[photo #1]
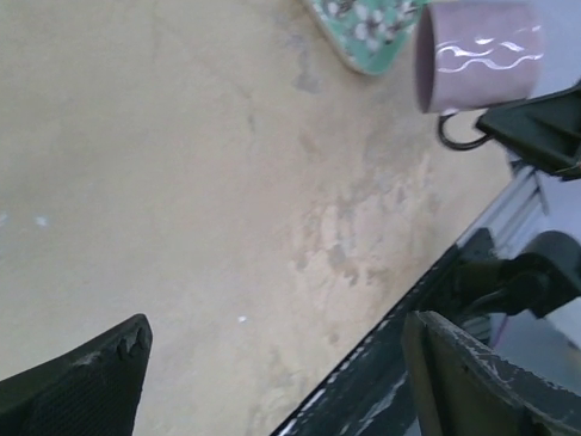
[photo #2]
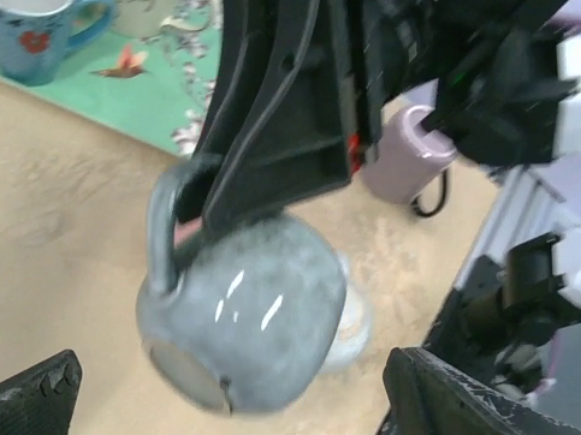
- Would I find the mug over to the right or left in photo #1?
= right
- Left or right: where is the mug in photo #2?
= left
